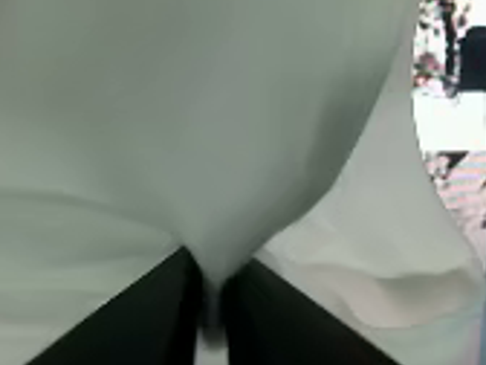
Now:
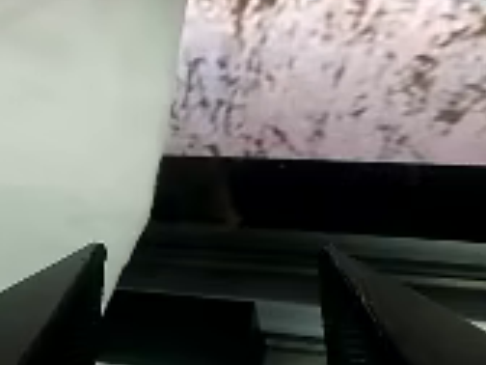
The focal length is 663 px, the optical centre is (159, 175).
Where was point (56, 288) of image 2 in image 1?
on the gripper
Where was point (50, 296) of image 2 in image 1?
on the gripper
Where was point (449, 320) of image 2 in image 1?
on the gripper
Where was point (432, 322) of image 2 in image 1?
on the gripper
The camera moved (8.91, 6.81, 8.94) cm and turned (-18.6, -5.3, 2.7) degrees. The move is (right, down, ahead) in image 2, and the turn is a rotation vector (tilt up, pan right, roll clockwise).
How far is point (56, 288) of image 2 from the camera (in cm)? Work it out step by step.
In image 1: it moves with the camera, so can't triangulate
Estimated depth: about 14.3 cm
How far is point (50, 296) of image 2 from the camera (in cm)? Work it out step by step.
In image 1: it moves with the camera, so can't triangulate
Estimated depth: about 13.9 cm
